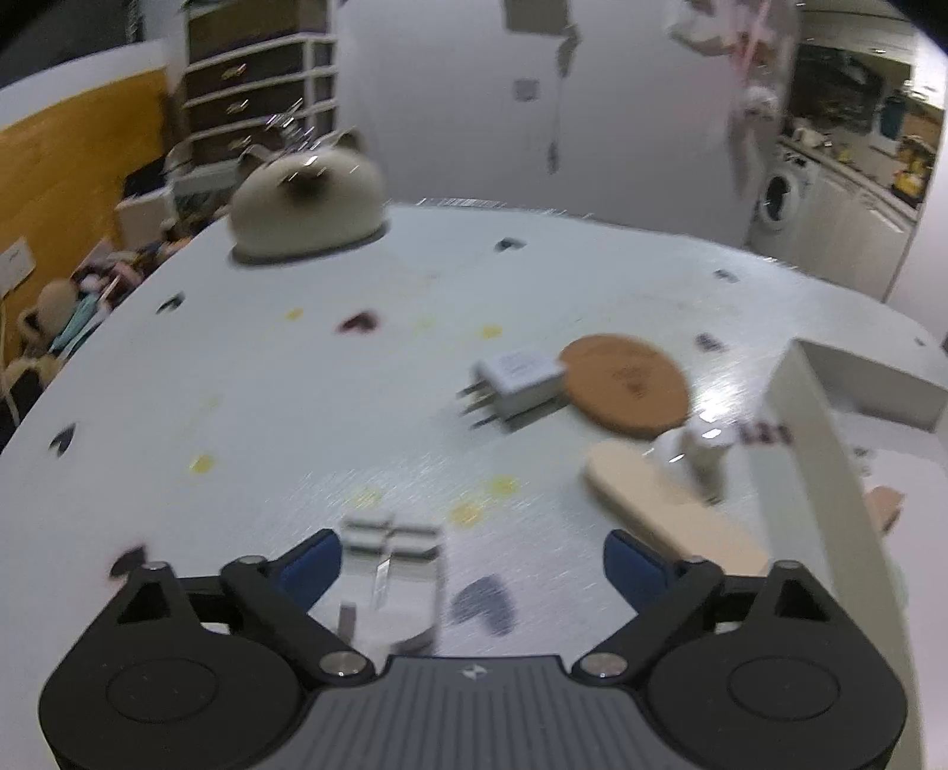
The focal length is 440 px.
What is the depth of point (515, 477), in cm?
23.8
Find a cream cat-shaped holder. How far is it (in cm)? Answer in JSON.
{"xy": [308, 199], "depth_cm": 36.4}
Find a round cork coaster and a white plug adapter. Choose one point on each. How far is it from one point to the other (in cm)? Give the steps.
Round cork coaster: pixel (625, 385), depth ≈ 28.0 cm
White plug adapter: pixel (516, 379), depth ≈ 25.6 cm
Offset across the image ≈ 7.5 cm
Depth offset = 28.0 − 25.6 = 2.4 cm
Distance = √(offset across the image² + depth offset²) = √(7.5² + 2.4²) = 7.9 cm
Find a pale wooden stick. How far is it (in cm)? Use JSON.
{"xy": [663, 510], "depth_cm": 20.9}
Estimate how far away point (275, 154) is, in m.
0.355
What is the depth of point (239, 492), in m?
0.221
